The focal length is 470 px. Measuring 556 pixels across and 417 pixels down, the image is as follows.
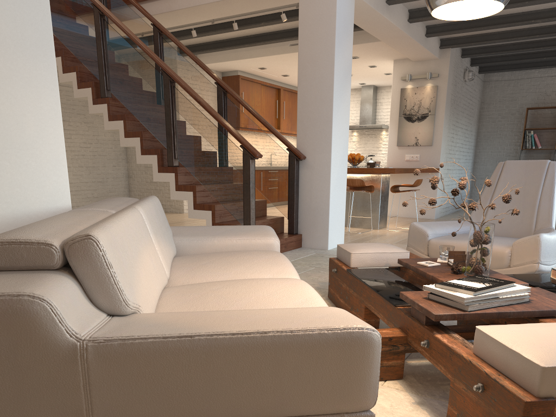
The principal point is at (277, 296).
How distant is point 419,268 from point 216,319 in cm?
164

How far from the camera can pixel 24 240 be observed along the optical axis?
1323mm

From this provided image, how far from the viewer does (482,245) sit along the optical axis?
2.38m

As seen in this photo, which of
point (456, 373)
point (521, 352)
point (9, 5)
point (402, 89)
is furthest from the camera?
point (402, 89)

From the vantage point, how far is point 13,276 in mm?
1279

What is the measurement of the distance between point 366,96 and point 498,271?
9426 mm

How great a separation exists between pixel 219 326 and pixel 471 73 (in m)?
9.72

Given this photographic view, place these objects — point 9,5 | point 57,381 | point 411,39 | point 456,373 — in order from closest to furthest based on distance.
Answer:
1. point 57,381
2. point 456,373
3. point 9,5
4. point 411,39

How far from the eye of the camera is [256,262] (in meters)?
2.57

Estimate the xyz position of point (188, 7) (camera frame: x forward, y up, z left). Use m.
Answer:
(6.00, 3.66, 1.14)

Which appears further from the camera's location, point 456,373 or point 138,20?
point 138,20

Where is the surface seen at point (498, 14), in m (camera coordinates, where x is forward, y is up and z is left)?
(6.76, 4.03, -3.15)

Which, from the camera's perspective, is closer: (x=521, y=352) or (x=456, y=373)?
(x=521, y=352)

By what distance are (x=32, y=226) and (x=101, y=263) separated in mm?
391

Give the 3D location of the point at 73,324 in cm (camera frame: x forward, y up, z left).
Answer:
(119, -7, 51)

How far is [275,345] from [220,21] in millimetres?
6703

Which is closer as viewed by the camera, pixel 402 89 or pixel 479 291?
pixel 479 291

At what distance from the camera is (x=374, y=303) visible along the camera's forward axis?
2.51 metres

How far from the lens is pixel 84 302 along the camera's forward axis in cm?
134

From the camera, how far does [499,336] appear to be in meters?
1.54

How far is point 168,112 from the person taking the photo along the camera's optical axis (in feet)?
16.5

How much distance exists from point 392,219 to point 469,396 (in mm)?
7567

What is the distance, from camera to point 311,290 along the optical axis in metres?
2.00
